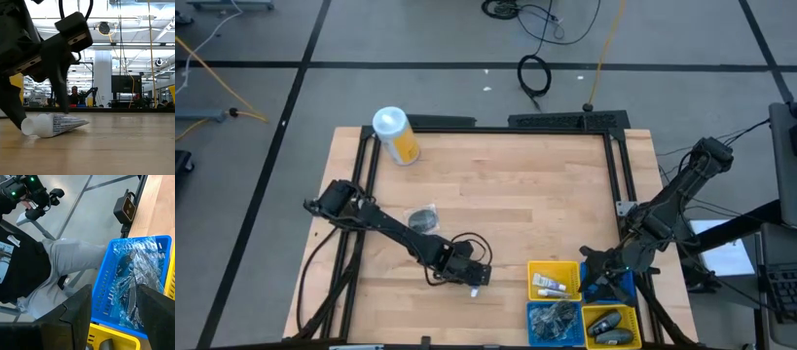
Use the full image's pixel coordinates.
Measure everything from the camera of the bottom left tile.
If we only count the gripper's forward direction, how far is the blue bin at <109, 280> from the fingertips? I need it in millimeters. 167 mm.
